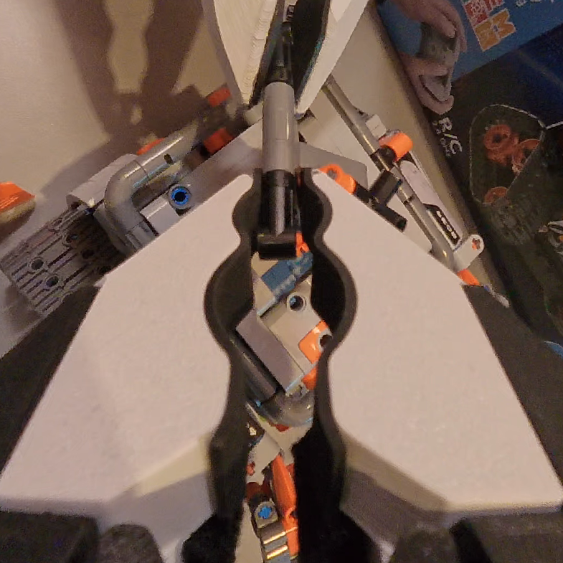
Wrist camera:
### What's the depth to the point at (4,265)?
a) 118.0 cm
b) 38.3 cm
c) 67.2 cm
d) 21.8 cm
d

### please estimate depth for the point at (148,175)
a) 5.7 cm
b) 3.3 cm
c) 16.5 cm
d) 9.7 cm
c

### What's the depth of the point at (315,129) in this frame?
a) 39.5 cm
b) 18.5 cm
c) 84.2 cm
b

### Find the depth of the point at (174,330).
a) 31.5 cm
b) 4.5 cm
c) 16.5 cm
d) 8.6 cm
d

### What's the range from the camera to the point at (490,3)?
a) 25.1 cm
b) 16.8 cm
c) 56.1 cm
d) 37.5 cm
a

